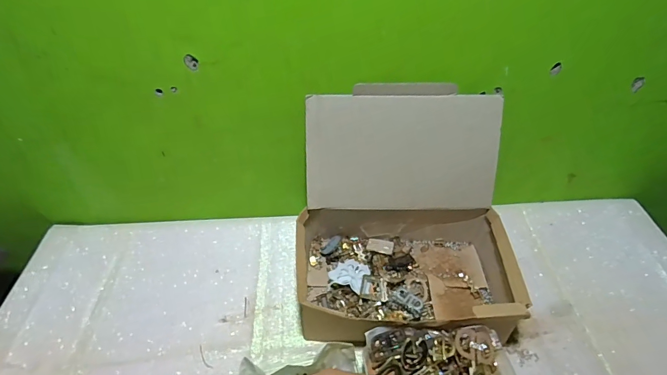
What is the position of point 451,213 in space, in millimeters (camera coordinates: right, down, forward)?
(206, 45, 672)

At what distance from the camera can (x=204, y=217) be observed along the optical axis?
79.8 centimetres

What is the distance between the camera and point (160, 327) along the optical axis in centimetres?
61.4

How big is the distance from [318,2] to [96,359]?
60.9 cm

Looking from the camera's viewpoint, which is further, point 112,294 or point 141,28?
point 112,294

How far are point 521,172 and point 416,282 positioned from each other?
0.320 m

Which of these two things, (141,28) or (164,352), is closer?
(141,28)

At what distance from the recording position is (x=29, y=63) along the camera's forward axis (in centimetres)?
54.7

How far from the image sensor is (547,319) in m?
0.617

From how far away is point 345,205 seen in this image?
2.191 ft

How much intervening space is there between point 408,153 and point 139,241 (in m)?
0.531

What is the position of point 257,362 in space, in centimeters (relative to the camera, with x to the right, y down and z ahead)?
(-11.5, 26.4, 58.1)

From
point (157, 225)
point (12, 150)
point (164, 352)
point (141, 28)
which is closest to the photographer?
point (141, 28)

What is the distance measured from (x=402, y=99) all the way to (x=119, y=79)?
1.404 feet

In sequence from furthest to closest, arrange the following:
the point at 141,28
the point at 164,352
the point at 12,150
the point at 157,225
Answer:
the point at 157,225
the point at 12,150
the point at 164,352
the point at 141,28

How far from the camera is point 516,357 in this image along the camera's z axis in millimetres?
577

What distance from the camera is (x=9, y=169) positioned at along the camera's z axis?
67.4cm

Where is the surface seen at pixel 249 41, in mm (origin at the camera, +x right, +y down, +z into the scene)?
(-119, -206, 544)

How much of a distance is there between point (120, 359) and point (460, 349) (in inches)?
19.42

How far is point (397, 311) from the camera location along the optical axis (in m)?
0.615

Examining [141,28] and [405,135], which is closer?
[141,28]

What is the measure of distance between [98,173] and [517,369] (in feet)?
2.514

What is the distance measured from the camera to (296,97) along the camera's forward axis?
0.610m
